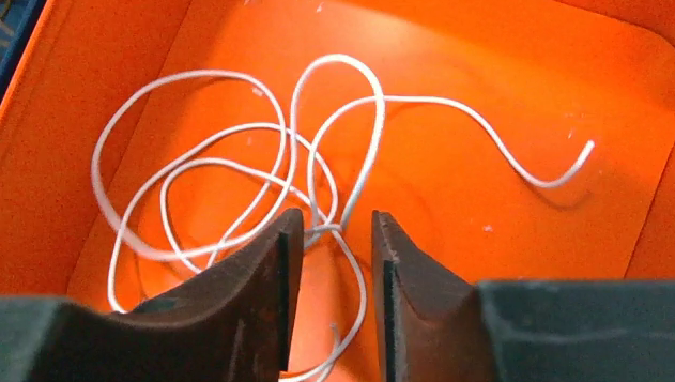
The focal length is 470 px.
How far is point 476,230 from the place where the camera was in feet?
0.509

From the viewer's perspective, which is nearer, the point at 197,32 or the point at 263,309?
the point at 263,309

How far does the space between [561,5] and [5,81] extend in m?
0.176

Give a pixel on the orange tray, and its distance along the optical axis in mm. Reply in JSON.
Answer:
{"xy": [535, 69], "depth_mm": 154}

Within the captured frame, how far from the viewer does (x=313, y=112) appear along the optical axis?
170 mm

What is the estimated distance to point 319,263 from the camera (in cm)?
16.5

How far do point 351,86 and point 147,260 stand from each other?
0.101m

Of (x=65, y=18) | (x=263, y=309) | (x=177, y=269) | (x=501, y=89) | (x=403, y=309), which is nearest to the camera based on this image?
(x=403, y=309)

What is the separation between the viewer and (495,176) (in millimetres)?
155

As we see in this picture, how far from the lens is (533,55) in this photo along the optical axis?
0.507 ft

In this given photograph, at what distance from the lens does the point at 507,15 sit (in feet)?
0.515

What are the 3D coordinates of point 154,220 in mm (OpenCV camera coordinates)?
(-69, 11, 180)

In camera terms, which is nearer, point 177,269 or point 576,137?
point 576,137

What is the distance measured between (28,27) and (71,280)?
0.099m

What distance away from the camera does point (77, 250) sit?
0.600 ft

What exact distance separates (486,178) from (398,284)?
0.079 meters

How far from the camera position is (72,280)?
0.186m

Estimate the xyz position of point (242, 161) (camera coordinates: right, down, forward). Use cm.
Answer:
(-3.5, -1.1, 17.5)
